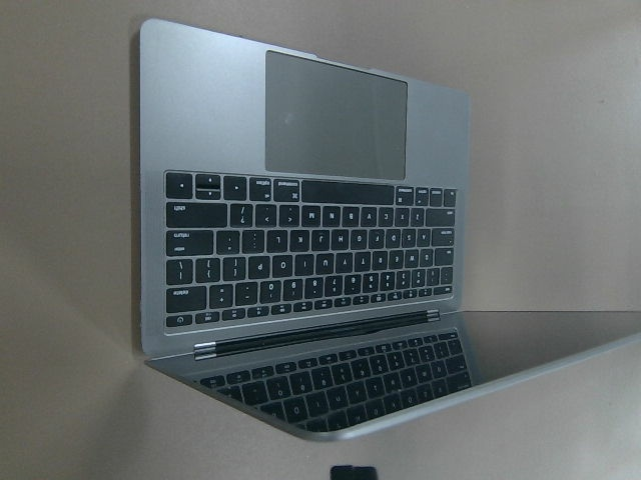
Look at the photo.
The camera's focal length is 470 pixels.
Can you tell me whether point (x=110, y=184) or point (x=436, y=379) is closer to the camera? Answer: Point (x=436, y=379).
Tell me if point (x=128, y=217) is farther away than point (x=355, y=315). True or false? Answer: False.
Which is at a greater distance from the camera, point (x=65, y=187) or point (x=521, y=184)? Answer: Point (x=521, y=184).
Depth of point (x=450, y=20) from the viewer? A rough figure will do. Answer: ~0.44 m.
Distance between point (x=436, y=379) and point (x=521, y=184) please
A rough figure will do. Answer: ~0.37 m.
